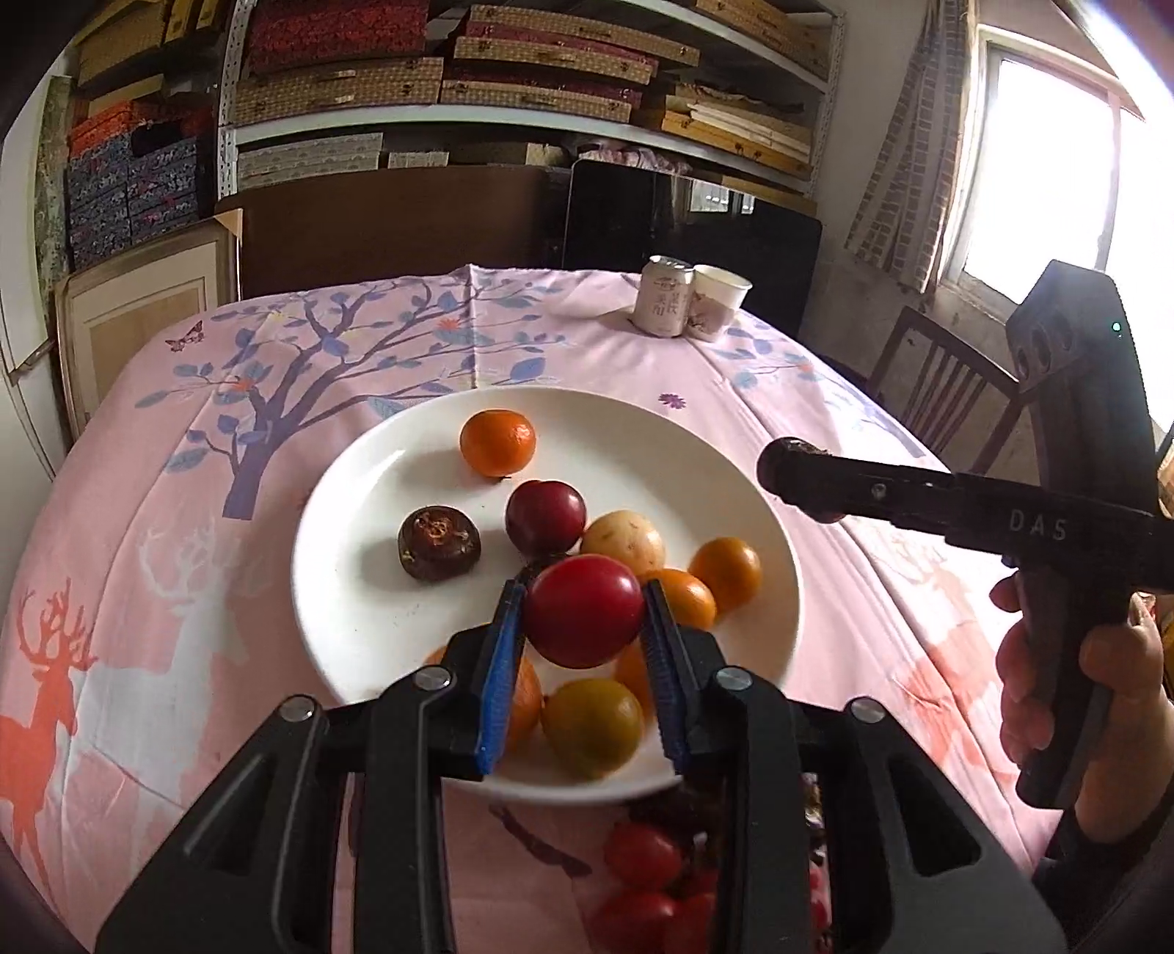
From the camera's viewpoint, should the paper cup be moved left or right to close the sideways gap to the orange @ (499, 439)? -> left
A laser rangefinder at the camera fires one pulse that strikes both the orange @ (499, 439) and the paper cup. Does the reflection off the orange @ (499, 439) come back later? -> no
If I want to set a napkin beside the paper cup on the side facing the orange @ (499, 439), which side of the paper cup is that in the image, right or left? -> left
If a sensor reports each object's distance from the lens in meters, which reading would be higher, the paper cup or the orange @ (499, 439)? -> the paper cup
